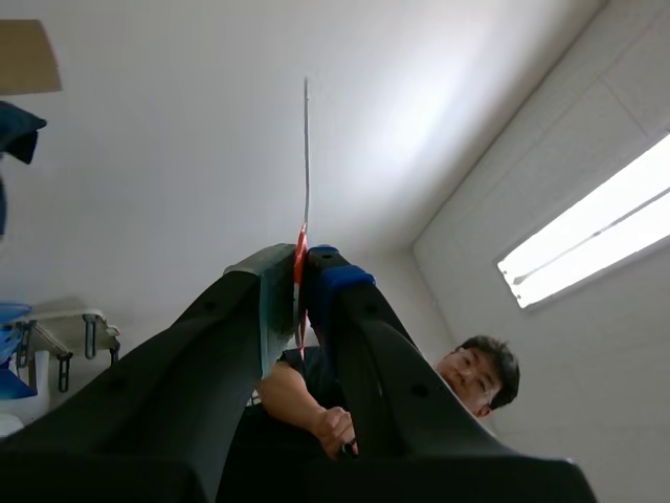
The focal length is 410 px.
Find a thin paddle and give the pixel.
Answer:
(306, 157)

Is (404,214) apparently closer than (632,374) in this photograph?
No

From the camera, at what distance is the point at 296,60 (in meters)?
1.135

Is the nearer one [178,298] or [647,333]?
[647,333]

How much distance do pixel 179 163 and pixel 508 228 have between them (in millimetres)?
1459

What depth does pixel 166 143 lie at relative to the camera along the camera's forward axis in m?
1.236

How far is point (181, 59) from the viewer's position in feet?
3.321

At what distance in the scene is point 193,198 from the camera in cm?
151.4

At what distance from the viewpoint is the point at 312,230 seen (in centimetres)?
206.3

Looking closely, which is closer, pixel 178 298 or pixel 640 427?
pixel 640 427

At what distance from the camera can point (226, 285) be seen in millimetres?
95

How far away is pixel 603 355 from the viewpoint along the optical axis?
1.645 meters

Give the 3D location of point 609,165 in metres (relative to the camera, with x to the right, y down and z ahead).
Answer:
(0.935, -0.292, 1.407)

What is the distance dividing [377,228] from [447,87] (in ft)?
3.289

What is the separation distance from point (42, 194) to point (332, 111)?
94.1cm

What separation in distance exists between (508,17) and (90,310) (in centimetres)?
197.7

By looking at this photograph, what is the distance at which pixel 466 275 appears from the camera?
2.323 metres

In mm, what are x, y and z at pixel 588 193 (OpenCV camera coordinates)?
(918, -206, 1501)
